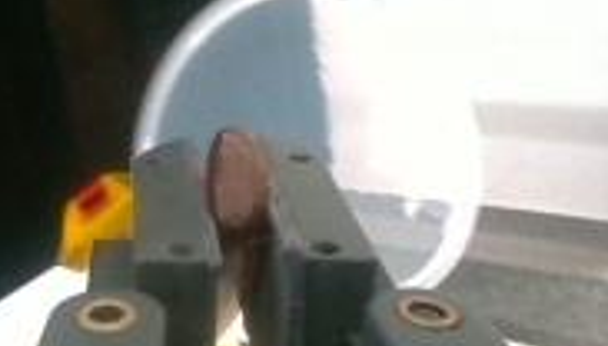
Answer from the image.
Between point (117, 84) and point (583, 28), how far is it? (Unit: cm) Use a full sentence.
Answer: The distance from point (583, 28) to point (117, 84) is 104 centimeters.
Between point (430, 314) and point (230, 81), how far is it? (Unit: cm) Use a full sentence.
Answer: The distance from point (230, 81) to point (430, 314) is 26 centimeters.
Between point (24, 18) and point (31, 297), how far is it? (Unit: cm) Use a full sentence.
Answer: The distance from point (31, 297) to point (24, 18) is 93 centimeters.
the depth at point (34, 84)? (Unit: cm) Use a full sentence.
Answer: The image puts point (34, 84) at a depth of 144 centimeters.
